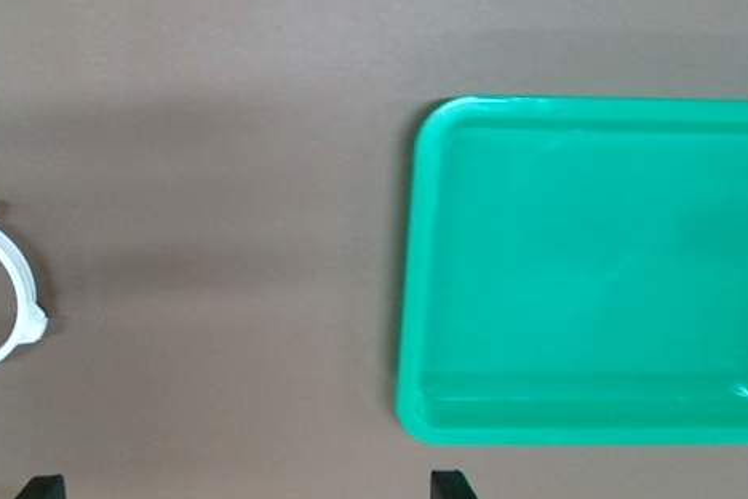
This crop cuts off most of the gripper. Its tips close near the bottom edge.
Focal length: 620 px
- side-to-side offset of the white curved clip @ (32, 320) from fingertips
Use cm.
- 17.6 cm to the left
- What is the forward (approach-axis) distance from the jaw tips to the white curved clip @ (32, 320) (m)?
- 0.292 m
